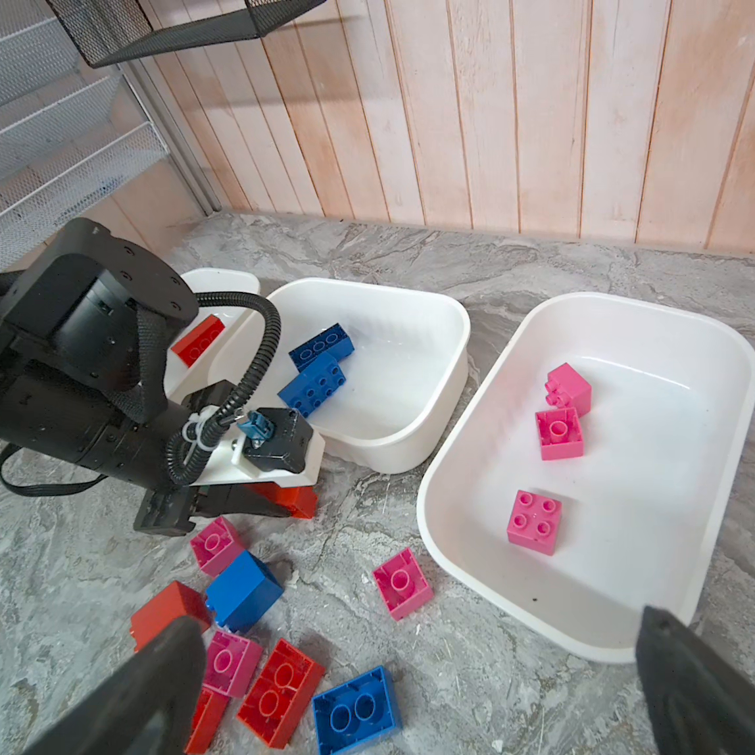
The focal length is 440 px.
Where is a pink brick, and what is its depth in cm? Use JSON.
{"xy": [538, 511], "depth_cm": 31.4}
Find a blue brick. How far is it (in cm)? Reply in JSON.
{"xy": [244, 590], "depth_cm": 32.3}
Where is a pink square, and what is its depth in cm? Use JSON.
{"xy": [231, 650], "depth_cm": 31.0}
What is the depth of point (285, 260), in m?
0.663
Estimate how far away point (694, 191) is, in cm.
45.6
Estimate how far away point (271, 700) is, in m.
0.288
